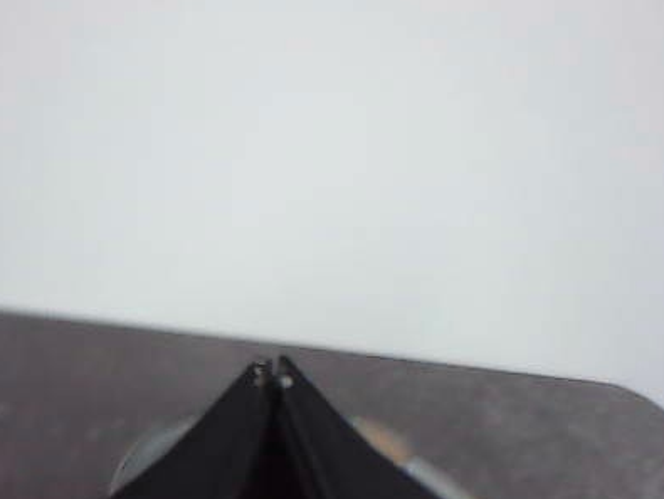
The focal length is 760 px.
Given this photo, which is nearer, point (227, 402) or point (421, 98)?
point (227, 402)

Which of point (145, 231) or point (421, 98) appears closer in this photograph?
point (145, 231)

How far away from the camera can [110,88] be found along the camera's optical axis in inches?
30.79

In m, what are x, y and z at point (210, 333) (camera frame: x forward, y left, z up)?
(0.922, 0.147, -0.103)

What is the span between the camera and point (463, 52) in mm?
925

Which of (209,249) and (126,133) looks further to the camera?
(209,249)

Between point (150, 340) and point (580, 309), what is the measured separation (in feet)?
2.137

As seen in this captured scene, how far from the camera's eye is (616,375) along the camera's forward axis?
4.112 ft

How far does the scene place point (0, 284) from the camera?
0.815m

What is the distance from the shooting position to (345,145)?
913 millimetres

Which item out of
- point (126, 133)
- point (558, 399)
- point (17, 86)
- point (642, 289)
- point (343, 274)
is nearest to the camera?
point (17, 86)

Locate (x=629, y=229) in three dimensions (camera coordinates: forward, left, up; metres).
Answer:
(1.140, -0.426, 0.030)

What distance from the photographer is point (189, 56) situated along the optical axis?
801 mm

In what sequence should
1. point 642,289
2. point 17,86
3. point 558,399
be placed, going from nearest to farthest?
point 17,86 < point 558,399 < point 642,289

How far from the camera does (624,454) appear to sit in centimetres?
98.8

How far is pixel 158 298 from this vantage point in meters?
0.896

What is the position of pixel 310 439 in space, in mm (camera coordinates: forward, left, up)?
(99, 3, -24)

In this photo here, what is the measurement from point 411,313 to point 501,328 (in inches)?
6.21

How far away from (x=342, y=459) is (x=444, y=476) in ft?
2.349

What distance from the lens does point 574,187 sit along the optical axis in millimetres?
1071

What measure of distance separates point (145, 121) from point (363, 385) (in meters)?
0.398

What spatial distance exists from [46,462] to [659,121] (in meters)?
0.897

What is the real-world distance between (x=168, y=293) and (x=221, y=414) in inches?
31.98
